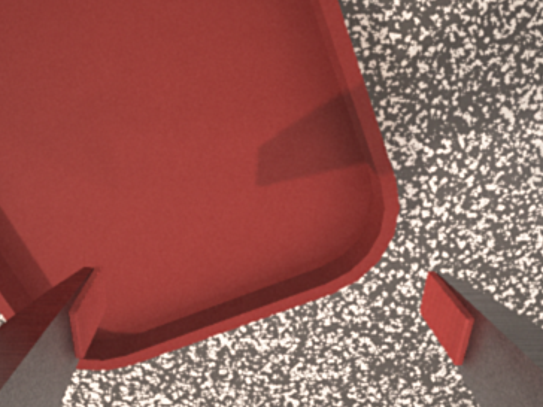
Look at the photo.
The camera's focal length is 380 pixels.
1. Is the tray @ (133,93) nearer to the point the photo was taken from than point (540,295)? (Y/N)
Y
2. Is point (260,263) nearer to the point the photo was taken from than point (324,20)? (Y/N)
N
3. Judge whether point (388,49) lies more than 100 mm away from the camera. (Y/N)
Y
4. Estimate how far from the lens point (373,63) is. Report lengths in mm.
154 mm
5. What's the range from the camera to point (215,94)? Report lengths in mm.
149 mm
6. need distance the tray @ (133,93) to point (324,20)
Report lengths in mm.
78 mm
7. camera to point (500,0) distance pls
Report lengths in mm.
150 mm
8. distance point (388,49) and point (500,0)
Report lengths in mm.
44 mm
